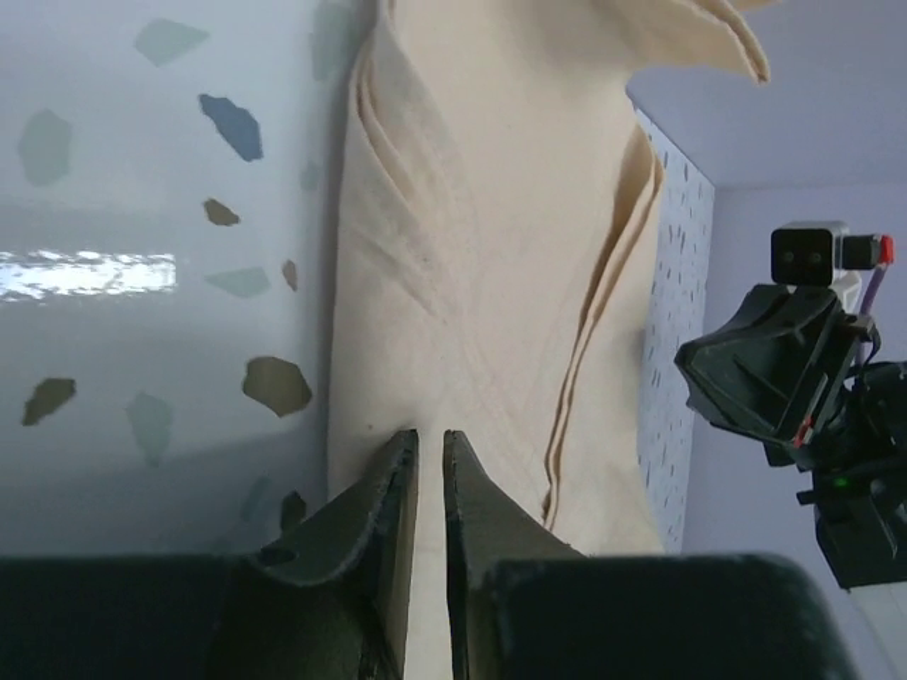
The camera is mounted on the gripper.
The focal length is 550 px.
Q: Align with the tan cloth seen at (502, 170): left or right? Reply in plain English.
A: From the hand's current position, the tan cloth seen at (502, 170) is to the right.
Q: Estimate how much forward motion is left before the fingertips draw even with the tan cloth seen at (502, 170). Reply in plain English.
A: Measured along the approach axis, the fingertips are short of the tan cloth seen at (502, 170) by 10.3 centimeters.
